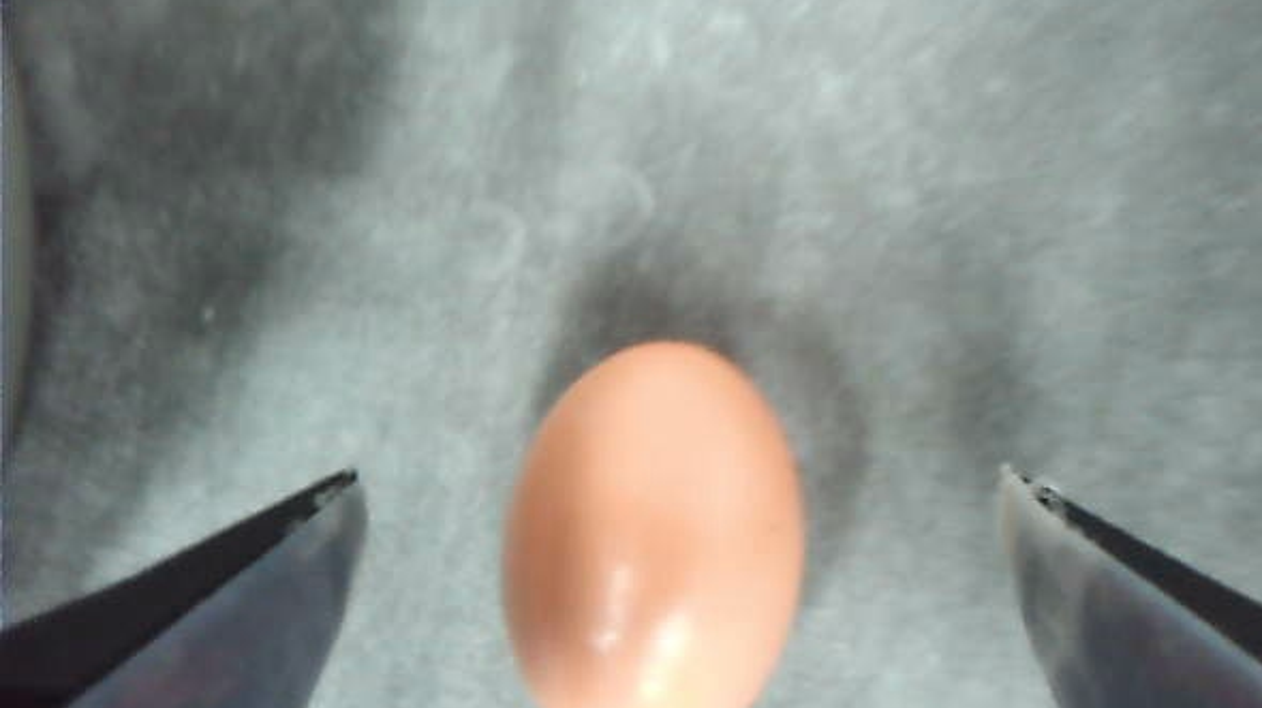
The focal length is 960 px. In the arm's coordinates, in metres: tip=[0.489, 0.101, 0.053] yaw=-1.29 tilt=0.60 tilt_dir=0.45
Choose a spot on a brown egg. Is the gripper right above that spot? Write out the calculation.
Brown egg: at (653, 544)
Where the gripper would land: (700, 497)
Offset right in the image ≈ -0.006 m
Offset up in the image ≈ -0.007 m
Image right, in the arm's axes = (cos(yaw), sin(yaw)) = (cos(-1.29), sin(-1.29)) = (0.277, -0.961)
Image up, in the arm's axes = (-sin(yaw), cos(yaw)) = (0.961, 0.277)
Move = offset right × image right + offset up × image up = -0.006 × (0.277, -0.961) + (-0.007) × (0.961, 0.277) = (-0.008, 0.004) m
New position = tip + move = (0.489, 0.101) + (-0.008, 0.004) = (0.481, 0.105) m
Distance to move = √((-0.008)² + 0.004²) = 0.009 m
Lined up (within 0.02 m)? 0.009 < 0.02, so yes
